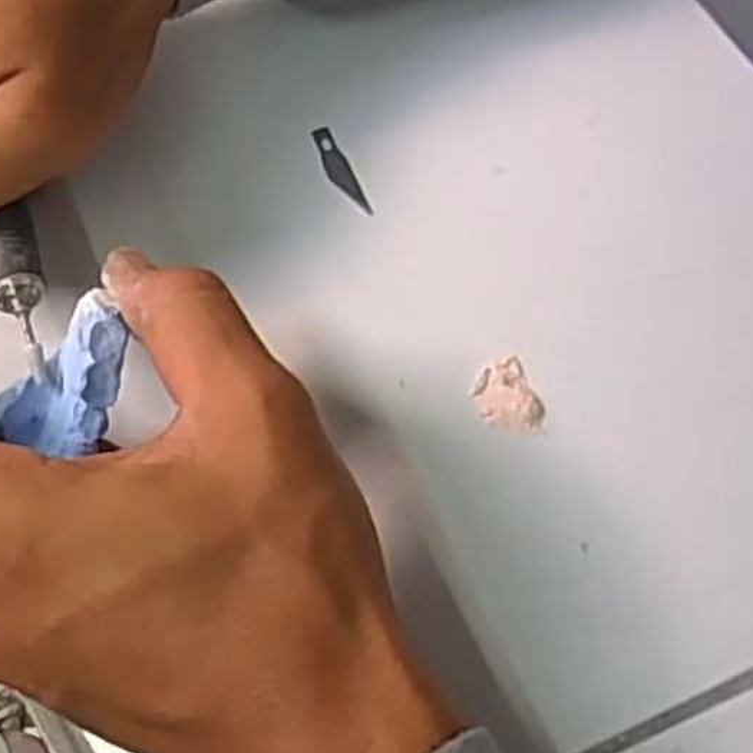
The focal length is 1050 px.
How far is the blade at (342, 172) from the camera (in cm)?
33.6
